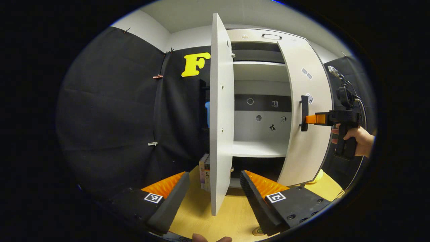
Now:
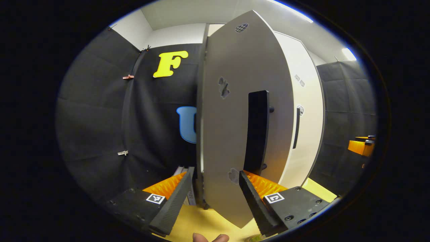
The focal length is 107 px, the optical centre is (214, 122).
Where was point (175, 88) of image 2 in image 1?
[202, 86]
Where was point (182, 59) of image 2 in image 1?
[205, 60]
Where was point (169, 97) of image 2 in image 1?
[198, 94]
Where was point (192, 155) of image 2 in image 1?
hidden
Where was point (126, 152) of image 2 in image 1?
[156, 143]
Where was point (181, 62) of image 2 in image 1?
[205, 62]
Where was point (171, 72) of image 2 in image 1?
[197, 72]
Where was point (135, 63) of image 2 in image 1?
[162, 64]
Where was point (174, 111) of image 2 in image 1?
[202, 107]
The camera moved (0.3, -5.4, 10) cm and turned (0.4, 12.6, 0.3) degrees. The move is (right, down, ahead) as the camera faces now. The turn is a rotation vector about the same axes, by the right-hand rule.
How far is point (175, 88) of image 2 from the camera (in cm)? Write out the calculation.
In image 1: (202, 86)
Lens distortion: too large to triangulate
Estimated depth ≈ 76.5 cm
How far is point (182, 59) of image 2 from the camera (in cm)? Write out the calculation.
In image 1: (205, 60)
Lens distortion: too large to triangulate
Estimated depth ≈ 75.5 cm
